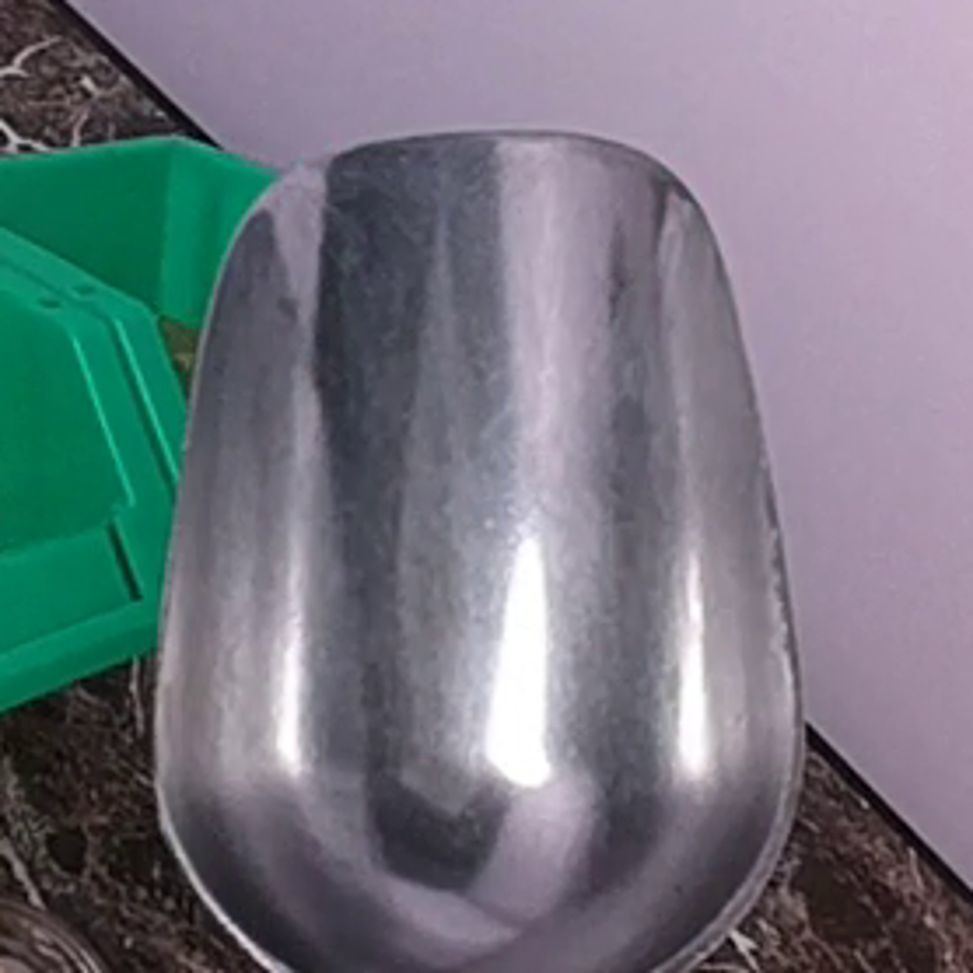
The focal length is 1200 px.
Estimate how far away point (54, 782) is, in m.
0.40
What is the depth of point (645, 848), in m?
0.10
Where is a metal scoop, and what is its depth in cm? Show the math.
Position in the image: (477, 589)
Edge pixels: (155, 728), (803, 728)
Span in pixels = 803 − 155 = 648 px
True span ≈ 5.8 cm
Depth = focal length × true span ÷ span in pixels = 1200 × 5.8 ÷ 648 = 10.7 cm
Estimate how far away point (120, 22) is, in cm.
65.5
